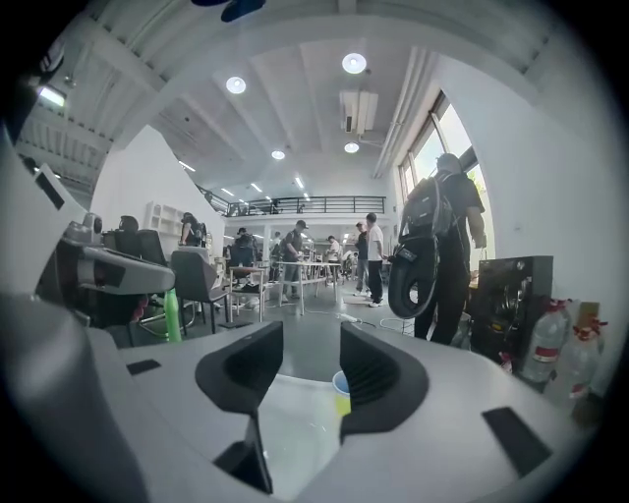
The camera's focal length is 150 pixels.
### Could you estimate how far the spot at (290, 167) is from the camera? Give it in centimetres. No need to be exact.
The depth is 617 centimetres.

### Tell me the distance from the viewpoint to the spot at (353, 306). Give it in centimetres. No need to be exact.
Depth: 254 centimetres.

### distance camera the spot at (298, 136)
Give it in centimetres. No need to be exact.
Close to 495 centimetres.

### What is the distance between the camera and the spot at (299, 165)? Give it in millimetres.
The spot at (299, 165) sits about 6090 millimetres away.

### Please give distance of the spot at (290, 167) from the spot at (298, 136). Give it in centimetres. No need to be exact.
About 149 centimetres.

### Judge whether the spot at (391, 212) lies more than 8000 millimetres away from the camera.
No.

